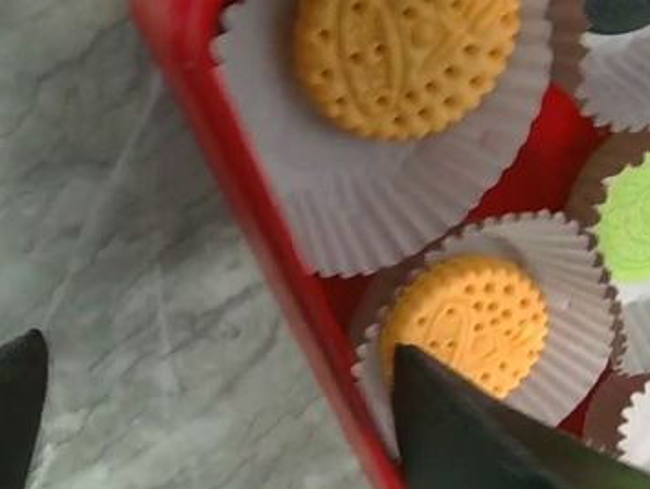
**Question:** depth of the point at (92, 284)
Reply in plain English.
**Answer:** In this image, the depth of the point at (92, 284) is roughly 6.7 inches.

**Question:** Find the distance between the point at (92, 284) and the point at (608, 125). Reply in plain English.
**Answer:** The segment joining the point at (92, 284) and the point at (608, 125) has a length of 5.1 inches.

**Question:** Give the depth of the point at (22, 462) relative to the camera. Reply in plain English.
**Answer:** The distance between the lens and the point at (22, 462) is 5.1 inches.

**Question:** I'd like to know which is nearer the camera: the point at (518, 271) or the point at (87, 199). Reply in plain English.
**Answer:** When the point at (518, 271) and the point at (87, 199) are compared by distance to the camera, the closer is the point at (87, 199).

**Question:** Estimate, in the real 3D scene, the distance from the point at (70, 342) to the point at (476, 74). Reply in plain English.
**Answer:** As the crow flies, the point at (70, 342) to the point at (476, 74) is 4.5 inches.

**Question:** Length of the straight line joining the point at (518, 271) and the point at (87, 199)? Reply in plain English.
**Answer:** The vector from the point at (518, 271) to the point at (87, 199) has a length of 4.4 inches.

